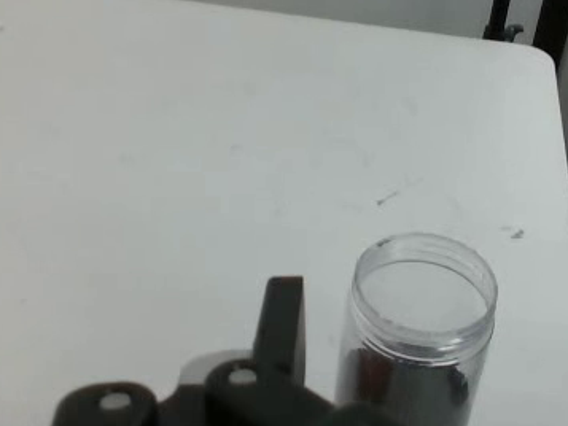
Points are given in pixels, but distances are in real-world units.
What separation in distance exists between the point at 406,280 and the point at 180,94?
44.0cm

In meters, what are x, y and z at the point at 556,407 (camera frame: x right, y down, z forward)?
(0.163, 0.118, 0.572)

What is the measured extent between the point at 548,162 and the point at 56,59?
1.404 feet

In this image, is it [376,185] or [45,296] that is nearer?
[45,296]

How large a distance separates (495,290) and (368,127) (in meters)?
0.41

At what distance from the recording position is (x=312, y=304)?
63.3cm

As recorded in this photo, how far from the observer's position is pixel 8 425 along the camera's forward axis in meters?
0.56

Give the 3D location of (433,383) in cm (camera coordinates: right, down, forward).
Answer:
(6.1, 7.1, 39.4)

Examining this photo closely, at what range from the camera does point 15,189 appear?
0.71 metres

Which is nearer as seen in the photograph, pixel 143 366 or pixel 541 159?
pixel 143 366

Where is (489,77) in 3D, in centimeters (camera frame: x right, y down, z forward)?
(18.7, -12.5, 86.6)

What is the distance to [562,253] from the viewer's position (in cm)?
68.2

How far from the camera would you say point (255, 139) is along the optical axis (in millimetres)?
774

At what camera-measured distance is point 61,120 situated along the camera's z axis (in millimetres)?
784

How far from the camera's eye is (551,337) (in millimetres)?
617

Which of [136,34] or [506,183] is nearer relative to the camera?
[506,183]

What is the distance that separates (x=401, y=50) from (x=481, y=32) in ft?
1.69

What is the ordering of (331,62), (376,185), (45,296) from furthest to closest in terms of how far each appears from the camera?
(331,62) > (376,185) > (45,296)

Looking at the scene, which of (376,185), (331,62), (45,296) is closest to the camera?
(45,296)

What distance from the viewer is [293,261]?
2.183 ft

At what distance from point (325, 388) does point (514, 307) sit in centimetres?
14.8

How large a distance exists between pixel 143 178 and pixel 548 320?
31.2 centimetres

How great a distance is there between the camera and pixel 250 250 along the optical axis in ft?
2.21
